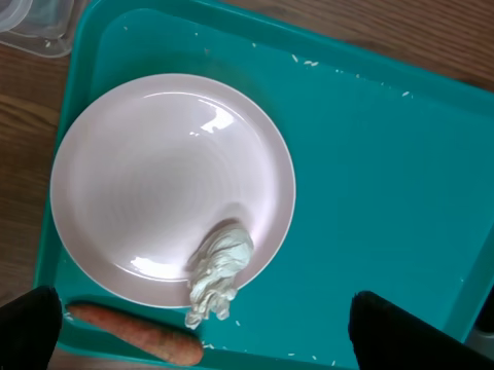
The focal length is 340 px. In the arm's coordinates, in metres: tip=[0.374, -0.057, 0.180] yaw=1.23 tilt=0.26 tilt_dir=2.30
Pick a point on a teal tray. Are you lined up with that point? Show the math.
Teal tray: pixel (410, 143)
Spot straight below the gripper: (177, 176)
Error right in the image ≈ 0.202 m
Error up in the image ≈ 0.027 m
Image right, in the arm's axes = (cos(yaw), sin(yaw)) = (cos(1.23), sin(1.23)) = (0.334, 0.942)
Image up, in the arm's axes = (-sin(yaw), cos(yaw)) = (-0.942, 0.334)
Move = error right · image right + error up · image up = 0.202 · (0.334, 0.942) + 0.027 · (-0.942, 0.334) = (0.042, 0.199) m
New position = tip + move = (0.374, -0.057) + (0.042, 0.199) = (0.416, 0.142) m
Length of the move = √(0.042² + 0.199²) = 0.203 m
Lined up (within 0.02 m)? 0.203 ≥ 0.02, so no
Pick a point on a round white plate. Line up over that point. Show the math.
Round white plate: pixel (172, 164)
Spot straight below the gripper: (177, 176)
Error right in the image ≈ -0.004 m
Error up in the image ≈ 0.009 m
Image right, in the arm's axes = (cos(yaw), sin(yaw)) = (cos(1.23), sin(1.23)) = (0.334, 0.942)
Image up, in the arm's axes = (-sin(yaw), cos(yaw)) = (-0.942, 0.334)
Move = error right · image right + error up · image up = -0.004 · (0.334, 0.942) + 0.009 · (-0.942, 0.334) = (-0.010, -0.001) m
New position = tip + move = (0.374, -0.057) + (-0.010, -0.001) = (0.364, -0.058) m
Length of the move = √((-0.010)² + (-0.001)²) = 0.010 m
Already lined up (within 0.02 m)? 0.010 < 0.02, so yes
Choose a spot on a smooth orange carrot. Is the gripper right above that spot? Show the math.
Smooth orange carrot: pixel (175, 345)
Spot straight below the gripper: (177, 176)
Error right in the image ≈ -0.004 m
Error up in the image ≈ -0.147 m
Image right, in the arm's axes = (cos(yaw), sin(yaw)) = (cos(1.23), sin(1.23)) = (0.334, 0.942)
Image up, in the arm's axes = (-sin(yaw), cos(yaw)) = (-0.942, 0.334)
Move = error right · image right + error up · image up = -0.004 · (0.334, 0.942) + (-0.147) · (-0.942, 0.334) = (0.137, -0.053) m
New position = tip + move = (0.374, -0.057) + (0.137, -0.053) = (0.511, -0.110) m
Length of the move = √(0.137² + (-0.053)²) = 0.147 m
Lined up (within 0.02 m)? 0.147 ≥ 0.02, so no
